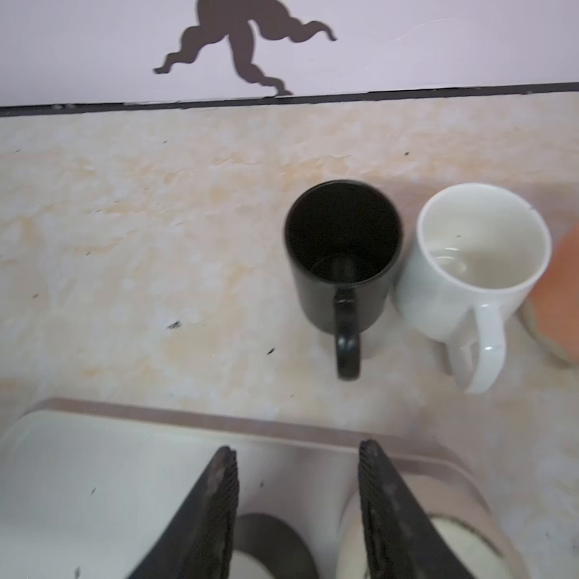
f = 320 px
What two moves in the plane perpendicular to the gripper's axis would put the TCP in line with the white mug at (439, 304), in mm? It's 102 millimeters to the right and 30 millimeters down in the gripper's frame.
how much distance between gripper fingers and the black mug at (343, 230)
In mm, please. The black mug at (343, 230) is 200 millimeters away.
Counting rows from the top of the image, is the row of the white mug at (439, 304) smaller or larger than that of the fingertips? The row number is smaller for the white mug at (439, 304).
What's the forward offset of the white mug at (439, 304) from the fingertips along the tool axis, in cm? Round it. Something like 13 centimeters.
